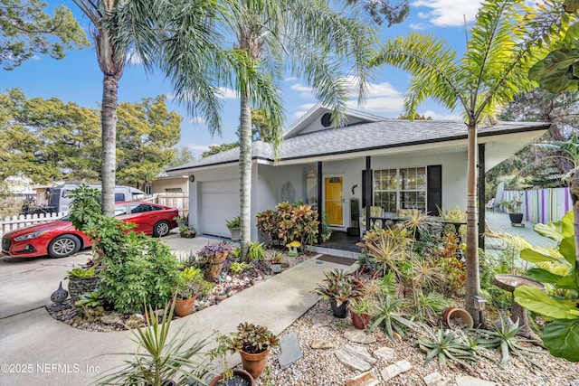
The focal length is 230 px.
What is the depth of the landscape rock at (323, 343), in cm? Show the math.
Opposite edges: (310, 345), (334, 345)
Actual size ≈ 29.9 cm
Apparent size = 334 − 310 = 24 px
Distance from the camera = focal length × actual size ÷ apparent size = 230 × 29.9 ÷ 24 = 286.5 cm
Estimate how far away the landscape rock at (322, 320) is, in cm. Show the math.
Opposite edges: (311, 320), (333, 319)
Actual size ≈ 33.0 cm
Apparent size = √((333 − 311)² + (320 − 319)²) = 22 px
Distance from the camera = focal length × actual size ÷ apparent size = 230 × 33.0 ÷ 22 = 345.0 cm
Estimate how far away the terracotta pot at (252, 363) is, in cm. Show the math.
Opposite edges: (239, 352), (269, 352)
Actual size ≈ 31.1 cm
Apparent size = 269 − 239 = 30 px
Distance from the camera = focal length × actual size ÷ apparent size = 230 × 31.1 ÷ 30 = 238.4 cm
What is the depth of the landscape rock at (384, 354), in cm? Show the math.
Opposite edges: (373, 351), (394, 356)
Actual size ≈ 25.8 cm
Apparent size = √((394 − 373)² + (356 − 351)²) = 22 px
Distance from the camera = focal length × actual size ÷ apparent size = 230 × 25.8 ÷ 22 = 269.7 cm
